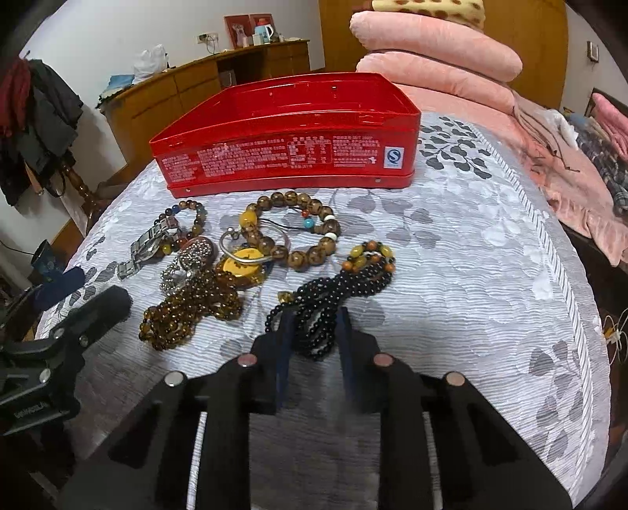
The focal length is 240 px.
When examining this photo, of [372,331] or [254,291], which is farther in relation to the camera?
[254,291]

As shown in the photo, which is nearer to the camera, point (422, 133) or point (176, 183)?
point (176, 183)

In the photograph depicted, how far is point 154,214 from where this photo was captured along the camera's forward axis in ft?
0.68

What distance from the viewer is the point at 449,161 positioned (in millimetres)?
220

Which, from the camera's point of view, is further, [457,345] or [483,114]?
[483,114]

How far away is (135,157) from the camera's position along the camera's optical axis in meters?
1.19

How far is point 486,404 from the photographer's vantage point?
4.9 centimetres

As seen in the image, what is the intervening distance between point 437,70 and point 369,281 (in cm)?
88.4

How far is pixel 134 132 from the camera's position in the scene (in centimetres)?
99.3

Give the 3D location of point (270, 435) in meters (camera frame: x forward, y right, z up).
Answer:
(0.090, -0.021, -0.084)

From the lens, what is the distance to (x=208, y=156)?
180 millimetres

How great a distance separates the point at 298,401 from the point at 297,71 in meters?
2.78

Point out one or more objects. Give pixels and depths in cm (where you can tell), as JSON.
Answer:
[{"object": "open red tin", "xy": [291, 153], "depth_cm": 17.6}, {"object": "black bead necklace", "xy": [334, 302]}, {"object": "silver watch", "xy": [147, 245], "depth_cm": 15.6}, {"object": "brown bead necklace", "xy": [188, 314]}, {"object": "large wooden bead bracelet", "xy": [298, 232]}]

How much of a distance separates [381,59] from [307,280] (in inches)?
36.42

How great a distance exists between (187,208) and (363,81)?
30.7 cm

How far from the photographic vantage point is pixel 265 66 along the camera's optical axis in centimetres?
164.2

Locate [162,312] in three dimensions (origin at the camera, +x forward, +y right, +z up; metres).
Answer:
(0.124, -0.094, -0.034)

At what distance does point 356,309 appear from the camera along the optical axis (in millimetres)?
129
